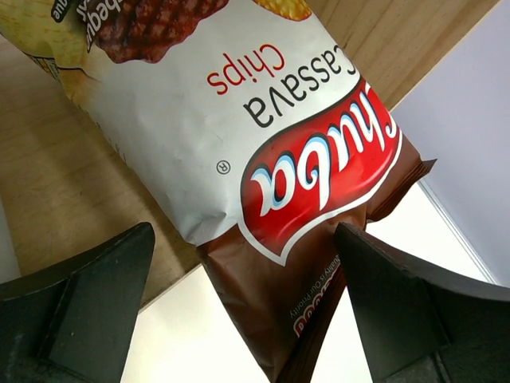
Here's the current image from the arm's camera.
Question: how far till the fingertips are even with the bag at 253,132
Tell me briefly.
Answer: 2 centimetres forward.

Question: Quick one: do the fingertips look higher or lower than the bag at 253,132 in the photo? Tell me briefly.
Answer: The fingertips are lower in the photo.

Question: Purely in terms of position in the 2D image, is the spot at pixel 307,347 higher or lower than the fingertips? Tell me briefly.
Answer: In the 2D image, the spot at pixel 307,347 appears lower than the fingertips.

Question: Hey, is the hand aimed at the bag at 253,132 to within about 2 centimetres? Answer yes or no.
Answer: no

